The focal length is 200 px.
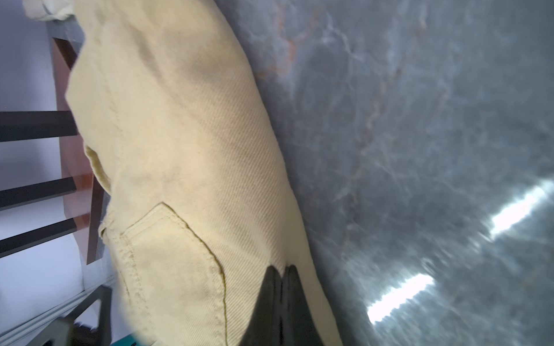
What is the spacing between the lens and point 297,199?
0.376 feet

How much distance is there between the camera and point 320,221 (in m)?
0.11

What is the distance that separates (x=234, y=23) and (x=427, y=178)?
0.398 ft

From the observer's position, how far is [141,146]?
0.14 m

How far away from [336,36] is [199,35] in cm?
7.2

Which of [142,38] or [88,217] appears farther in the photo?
[88,217]

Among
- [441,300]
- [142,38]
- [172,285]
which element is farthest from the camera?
[172,285]

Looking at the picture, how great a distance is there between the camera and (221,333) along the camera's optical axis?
0.442ft

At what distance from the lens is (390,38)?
7.6 centimetres

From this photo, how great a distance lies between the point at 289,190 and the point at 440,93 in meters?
0.08

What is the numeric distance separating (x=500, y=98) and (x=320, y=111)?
6.2 centimetres

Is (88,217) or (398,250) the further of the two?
(88,217)

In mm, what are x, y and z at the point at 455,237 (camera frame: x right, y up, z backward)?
(71, -24, -78)

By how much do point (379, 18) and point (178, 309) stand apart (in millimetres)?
212

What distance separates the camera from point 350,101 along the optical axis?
88mm

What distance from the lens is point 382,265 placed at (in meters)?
0.10

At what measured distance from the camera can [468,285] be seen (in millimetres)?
79

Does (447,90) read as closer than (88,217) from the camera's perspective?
Yes

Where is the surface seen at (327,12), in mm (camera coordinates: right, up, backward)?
(23, 67, -86)

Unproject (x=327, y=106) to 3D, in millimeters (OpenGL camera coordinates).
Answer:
(25, 30, -94)

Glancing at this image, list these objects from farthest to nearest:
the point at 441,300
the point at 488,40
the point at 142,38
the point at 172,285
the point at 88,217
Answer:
the point at 88,217 > the point at 172,285 > the point at 142,38 > the point at 441,300 > the point at 488,40

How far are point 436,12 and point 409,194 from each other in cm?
6.3

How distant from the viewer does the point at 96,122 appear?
0.17m
